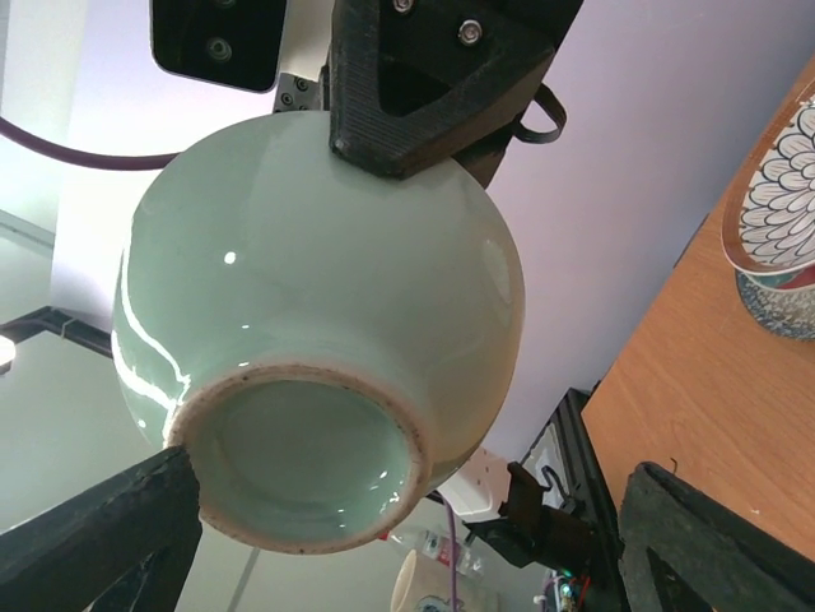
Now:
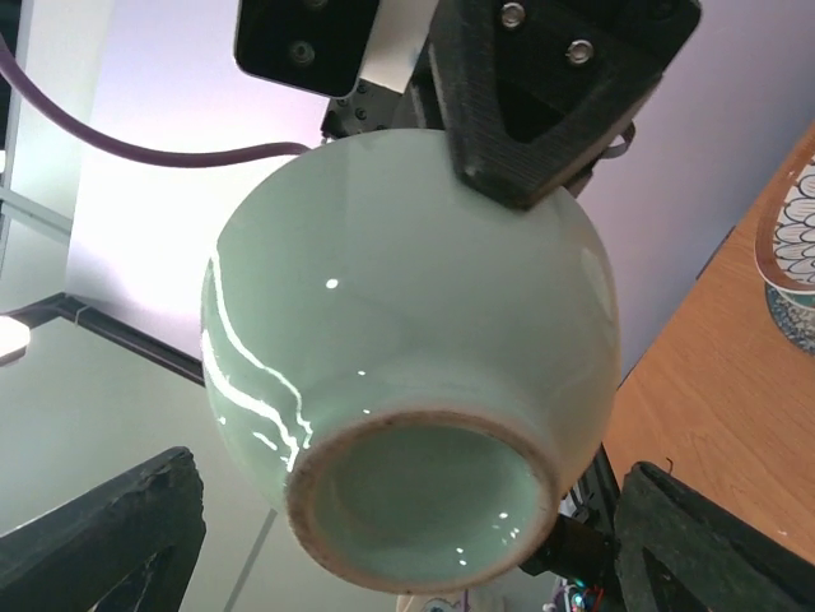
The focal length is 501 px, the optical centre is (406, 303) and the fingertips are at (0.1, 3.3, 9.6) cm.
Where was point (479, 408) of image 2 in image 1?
[353, 368]
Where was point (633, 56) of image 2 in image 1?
[523, 34]
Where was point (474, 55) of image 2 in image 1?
[358, 38]
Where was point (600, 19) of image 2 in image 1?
[492, 1]
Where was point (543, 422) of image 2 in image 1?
[421, 389]
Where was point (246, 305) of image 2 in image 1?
[143, 280]
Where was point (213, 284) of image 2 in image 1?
[122, 267]
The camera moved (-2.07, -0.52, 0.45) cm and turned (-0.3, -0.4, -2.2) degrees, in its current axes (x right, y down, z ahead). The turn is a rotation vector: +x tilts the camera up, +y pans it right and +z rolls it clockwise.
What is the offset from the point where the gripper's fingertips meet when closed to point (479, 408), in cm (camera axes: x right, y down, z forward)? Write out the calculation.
In image 1: (353, 368)
Lens distortion: small
Corrected for the turn = (353, 368) rotated by (0.3, 0.4, 2.2) degrees = (354, 363)
Shift in x = 354 - 479 = -125 px
Pixels from centre = 354 - 406 = -52 px
Depth = (focal length * move right - pixels from centre * move ahead) / shift = (501 * (-2.07) - (-52) * 0.45) / (-125) = (-1037.07 - (-23.4)) / (-125) = -1013.67 / (-125) = 8.1 cm
Right of the camera = (x - centre x) * depth / focal length = (479 - 406) * 8.1 / 501 = 1.2 cm
Down from the camera = (y - centre y) * depth / focal length = (408 - 303) * 8.1 / 501 = 1.7 cm
From the fingertips = (right, down, depth) - fingertips = (1.2, 1.7, 8.1) - (0.1, 3.3, 9.6) = (1.1, -1.6, -1.5) cm
Would the fingertips close on that exact spot? no
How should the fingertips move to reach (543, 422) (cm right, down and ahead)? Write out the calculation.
In image 1: (421, 389)
Lens distortion: small
Corrected for the turn = (421, 389) rotated by (0.3, 0.4, 2.2) degrees = (421, 387)
Shift in x = 421 - 543 = -122 px
Pixels from centre = 421 - 406 = 15 px
Depth = (focal length * move right - pixels from centre * move ahead) / shift = (501 * (-2.07) - 15 * 0.45) / (-122) = (-1037.07 - 6.75) / (-122) = -1043.82 / (-122) = 8.6 cm
Right of the camera = (x - centre x) * depth / focal length = (543 - 406) * 8.6 / 501 = 2.4 cm
Down from the camera = (y - centre y) * depth / focal length = (422 - 303) * 8.6 / 501 = 2.0 cm
From the fingertips = (right, down, depth) - fingertips = (2.4, 2.0, 8.6) - (0.1, 3.3, 9.6) = (2.3, -1.3, -1.0) cm
Would the fingertips close on that exact spot? maybe
